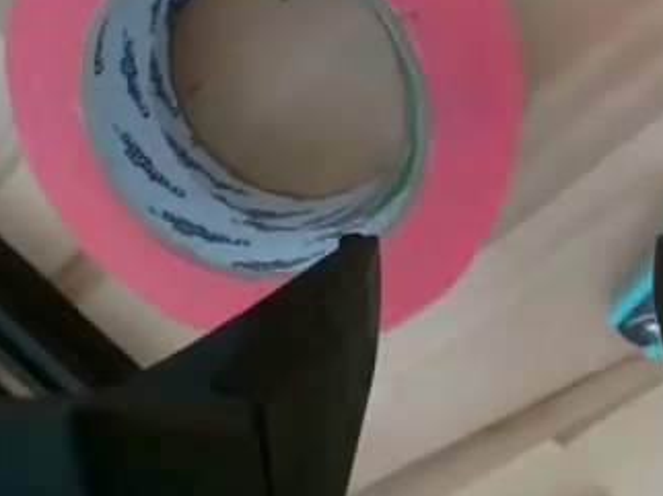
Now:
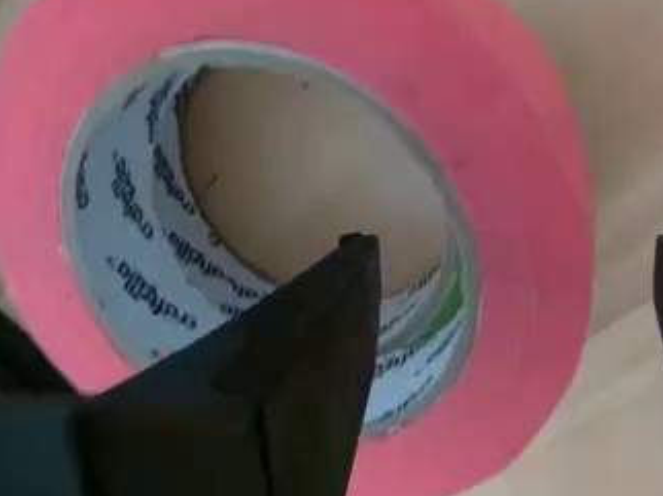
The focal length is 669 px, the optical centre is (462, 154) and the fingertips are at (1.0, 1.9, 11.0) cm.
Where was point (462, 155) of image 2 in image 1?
[420, 4]
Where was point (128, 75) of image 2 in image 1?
out of view
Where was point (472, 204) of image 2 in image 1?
[427, 52]
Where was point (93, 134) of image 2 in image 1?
[114, 6]
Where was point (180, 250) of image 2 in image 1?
[168, 140]
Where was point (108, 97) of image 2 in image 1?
out of view
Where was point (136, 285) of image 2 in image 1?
[136, 154]
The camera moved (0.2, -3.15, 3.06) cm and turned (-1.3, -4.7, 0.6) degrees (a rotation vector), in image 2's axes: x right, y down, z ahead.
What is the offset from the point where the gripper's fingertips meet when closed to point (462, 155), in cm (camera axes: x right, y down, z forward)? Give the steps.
Match in image 1: (420, 4)
Lens distortion: small
With the camera's turn undone = (420, 4) rotated by (1.3, 4.7, -0.6) degrees = (473, -12)
Shift in y = -12 - 155 = -167 px
Pixels from centre = -12 - 154 = -166 px
Depth = (focal length · move down - pixels from centre · move ahead) / shift = (669 · (-3.15) - (-166) · 3.06) / (-167) = (-2107.35 - (-507.96)) / (-167) = -1599.39 / (-167) = 9.6 cm
Right of the camera = (x - centre x) · depth / focal length = (462 - 462) · 9.6 / 669 = 0.0 cm
Down from the camera = (y - centre y) · depth / focal length = (155 - 154) · 9.6 / 669 = 0.0 cm
From the fingertips = (right, down, depth) - fingertips = (0.0, 0.0, 9.6) - (1.0, 1.9, 11.0) = (-1.0, -1.9, -1.4) cm
Would the fingertips close on that exact spot? no
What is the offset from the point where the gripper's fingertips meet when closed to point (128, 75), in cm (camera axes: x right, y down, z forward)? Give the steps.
Match in image 1: out of view, so can't triangulate
Estimated depth ≈ 11.1 cm
Right of the camera = (x - centre x) · depth / focal length = (128 - 462) · 11.1 / 669 = -5.5 cm
Down from the camera = (y - centre y) · depth / focal length = (75 - 154) · 11.1 / 669 = -1.3 cm
From the fingertips = (right, down, depth) - fingertips = (-5.5, -1.3, 11.1) - (1.0, 1.9, 11.0) = (-6.5, -3.2, 0.1) cm
Would the fingertips close on that exact spot? no
